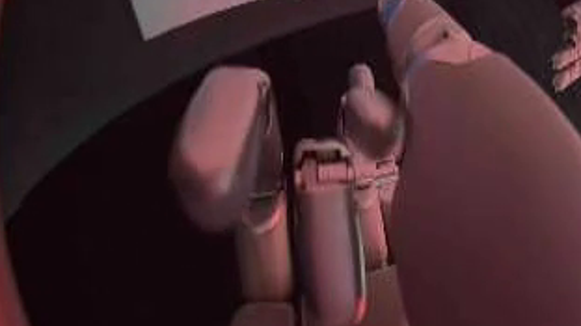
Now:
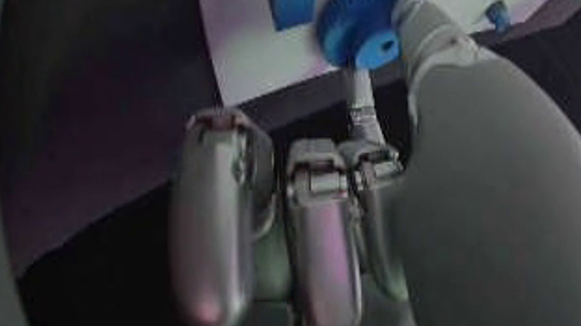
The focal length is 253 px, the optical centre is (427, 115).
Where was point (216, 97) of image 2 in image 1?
[137, 28]
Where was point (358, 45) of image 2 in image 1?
out of view
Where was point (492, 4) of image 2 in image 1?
out of view
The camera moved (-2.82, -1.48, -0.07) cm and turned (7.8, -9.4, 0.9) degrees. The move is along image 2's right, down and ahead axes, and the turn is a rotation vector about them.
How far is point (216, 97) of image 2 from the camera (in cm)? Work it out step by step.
In image 1: (137, 28)
Lens distortion: too large to triangulate
Estimated depth ≈ 10.4 cm
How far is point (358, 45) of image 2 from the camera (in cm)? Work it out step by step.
In image 1: out of view, so can't triangulate
Estimated depth ≈ 11.6 cm
